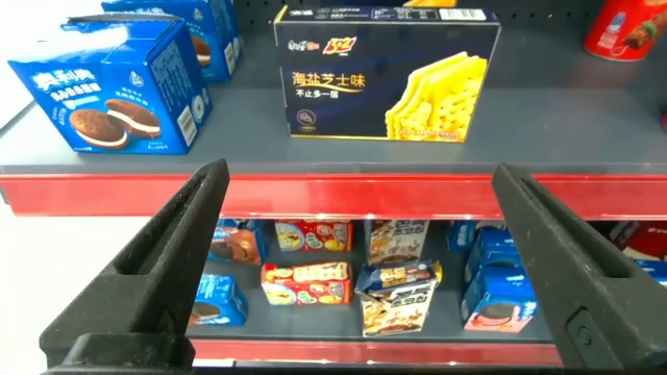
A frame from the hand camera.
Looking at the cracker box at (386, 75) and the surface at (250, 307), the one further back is the surface at (250, 307).
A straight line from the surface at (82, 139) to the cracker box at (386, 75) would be 26.6 cm long.
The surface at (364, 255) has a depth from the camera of 66.0 cm.
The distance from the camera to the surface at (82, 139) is 29.8 cm.
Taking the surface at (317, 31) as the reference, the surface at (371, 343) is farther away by 32.4 cm.
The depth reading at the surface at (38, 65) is 25.0 cm.
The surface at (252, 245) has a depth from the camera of 63.8 cm.
